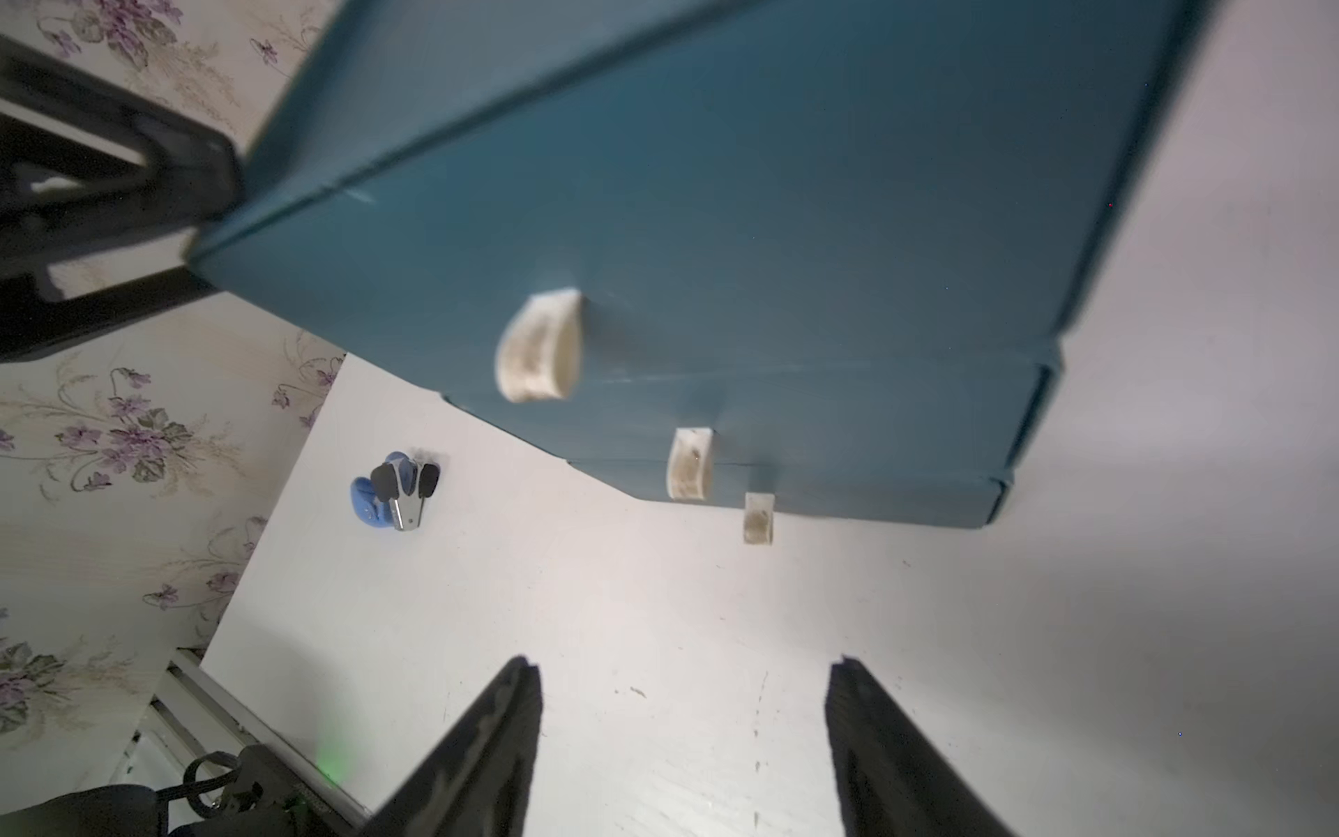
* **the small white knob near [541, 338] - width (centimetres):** 1.6
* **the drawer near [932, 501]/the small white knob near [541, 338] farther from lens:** drawer
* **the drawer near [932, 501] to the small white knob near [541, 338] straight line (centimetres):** 16.2
